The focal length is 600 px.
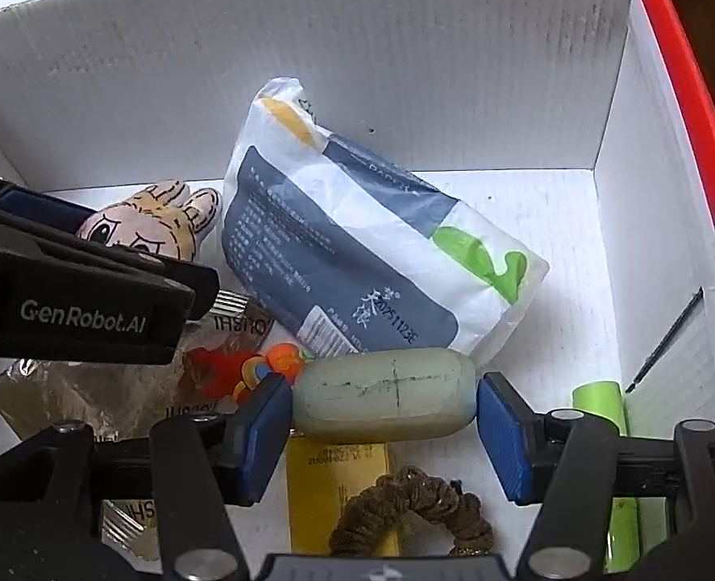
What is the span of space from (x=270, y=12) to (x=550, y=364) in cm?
15.8

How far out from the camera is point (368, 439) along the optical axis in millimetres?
151

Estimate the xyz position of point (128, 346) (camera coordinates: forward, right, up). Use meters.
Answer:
(0.125, -0.050, -0.013)

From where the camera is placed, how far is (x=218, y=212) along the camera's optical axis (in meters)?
0.223

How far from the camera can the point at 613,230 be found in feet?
0.701

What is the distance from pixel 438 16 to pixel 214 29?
0.079 meters

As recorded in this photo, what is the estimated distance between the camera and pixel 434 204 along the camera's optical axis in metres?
0.173

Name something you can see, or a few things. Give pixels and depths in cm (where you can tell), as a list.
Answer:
- small orange toy (261, 371)
- lime green tube (623, 536): 16.3 cm
- pale green capsule-shaped case (386, 396): 14.5 cm
- brown braided hair tie (410, 516)
- yellow packet (338, 480): 16.7 cm

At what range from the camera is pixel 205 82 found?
21.6 cm

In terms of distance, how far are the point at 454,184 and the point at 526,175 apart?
3.2 centimetres

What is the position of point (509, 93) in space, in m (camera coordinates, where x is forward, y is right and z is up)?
(0.210, 0.056, 0.072)

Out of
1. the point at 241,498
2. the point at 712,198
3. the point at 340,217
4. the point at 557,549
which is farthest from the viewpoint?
the point at 340,217

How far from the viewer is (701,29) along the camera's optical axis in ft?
4.277

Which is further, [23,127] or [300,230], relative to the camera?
[23,127]

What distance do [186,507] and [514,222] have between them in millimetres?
194

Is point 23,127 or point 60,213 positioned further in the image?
point 23,127

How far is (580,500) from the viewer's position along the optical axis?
0.071 meters

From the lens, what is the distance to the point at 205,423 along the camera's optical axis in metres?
0.100
